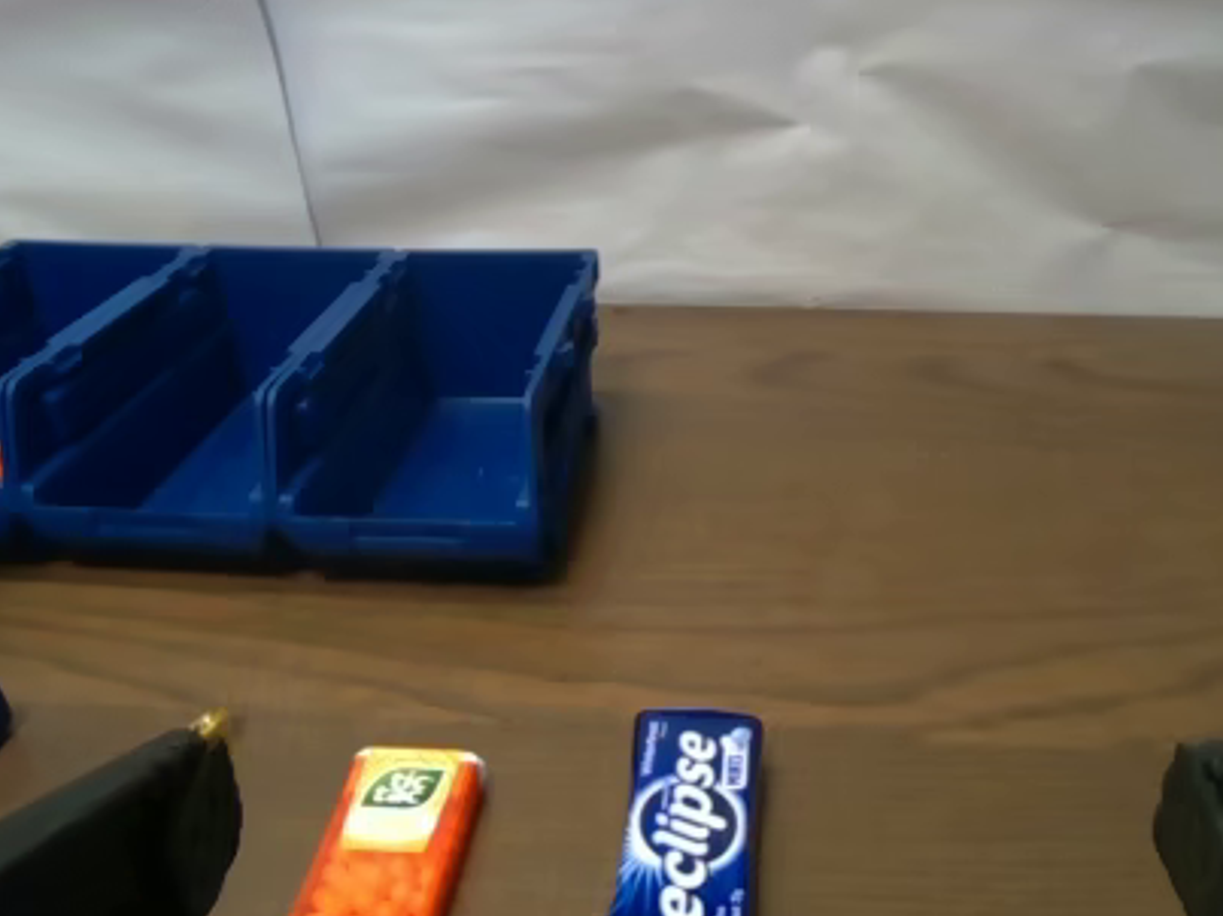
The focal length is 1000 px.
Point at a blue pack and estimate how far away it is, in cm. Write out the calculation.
Pixel: (675, 838)
Endpoints: (622, 841), (756, 843)
Span in the image = sqrt((756 - 622)^2 + (843 - 841)^2) = 134 px
Actual span ≈ 3.4 cm
Depth = focal length * actual span / span in the image = 1000 * 3.4 / 134 = 25.4 cm
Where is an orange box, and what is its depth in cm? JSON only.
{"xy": [377, 811], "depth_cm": 27.6}
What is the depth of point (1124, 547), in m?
0.41
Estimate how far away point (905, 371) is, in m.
0.55
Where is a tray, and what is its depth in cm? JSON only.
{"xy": [198, 401], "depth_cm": 47.0}
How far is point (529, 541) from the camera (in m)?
0.36
